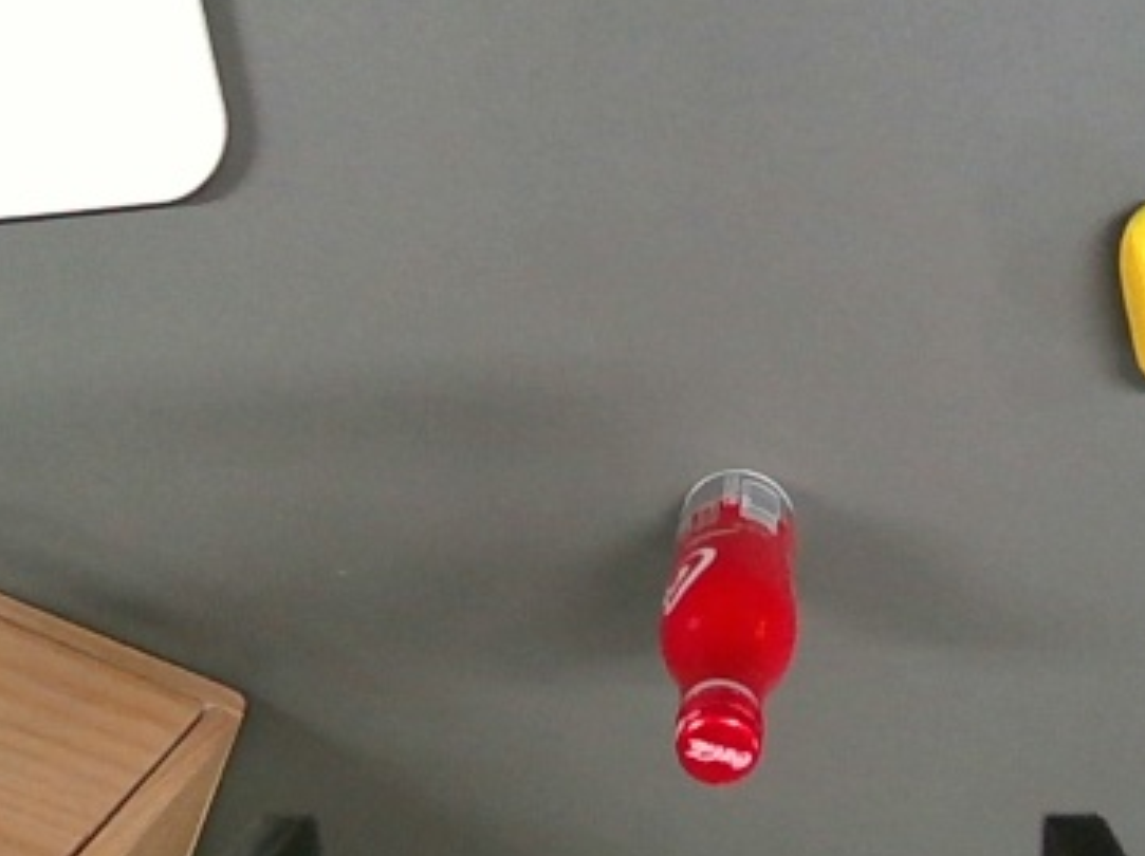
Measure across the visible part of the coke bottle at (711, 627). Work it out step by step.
Physical span ≈ 5.2 cm
Opposite edges: (658, 627), (797, 627)
Span in the image = 797 − 658 = 139 px
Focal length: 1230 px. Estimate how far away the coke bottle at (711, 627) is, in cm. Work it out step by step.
Distance = focal length × physical span / span in the image = 1230 × 5.2 / 139 = 46.0 cm
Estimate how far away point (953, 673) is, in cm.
58.7
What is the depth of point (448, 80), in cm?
50.8
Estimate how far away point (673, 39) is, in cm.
50.2
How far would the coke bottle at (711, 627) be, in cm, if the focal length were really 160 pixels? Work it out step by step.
Distance = focal length × physical span / span in the image = 160 × 5.2 / 139 = 6.0 cm
